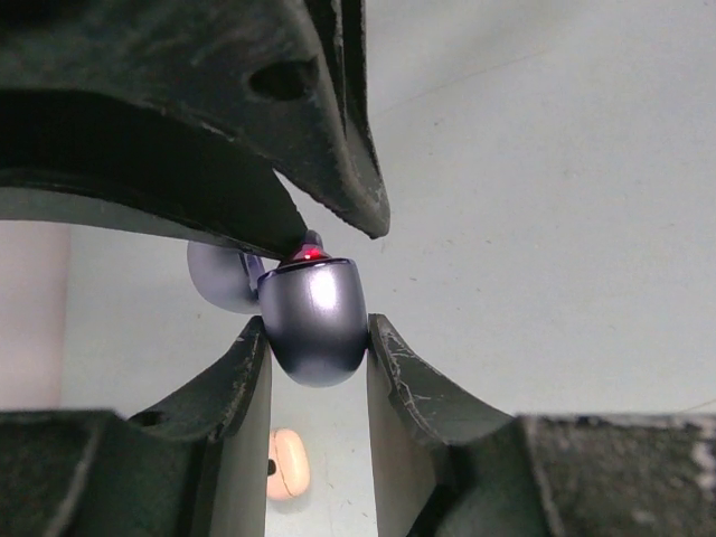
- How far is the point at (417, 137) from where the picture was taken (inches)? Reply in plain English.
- The range from the camera to the point at (417, 137) is 15.6 in.
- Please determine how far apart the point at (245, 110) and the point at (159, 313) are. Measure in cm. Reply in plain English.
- The distance of the point at (245, 110) from the point at (159, 313) is about 50.3 cm.
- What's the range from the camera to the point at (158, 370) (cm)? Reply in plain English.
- The distance between the lens and the point at (158, 370) is 49.9 cm.
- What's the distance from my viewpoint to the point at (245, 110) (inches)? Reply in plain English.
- The distance from the camera to the point at (245, 110) is 2.3 in.
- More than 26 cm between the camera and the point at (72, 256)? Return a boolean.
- True
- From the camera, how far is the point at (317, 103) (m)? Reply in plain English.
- The camera sees the point at (317, 103) at a depth of 0.062 m.
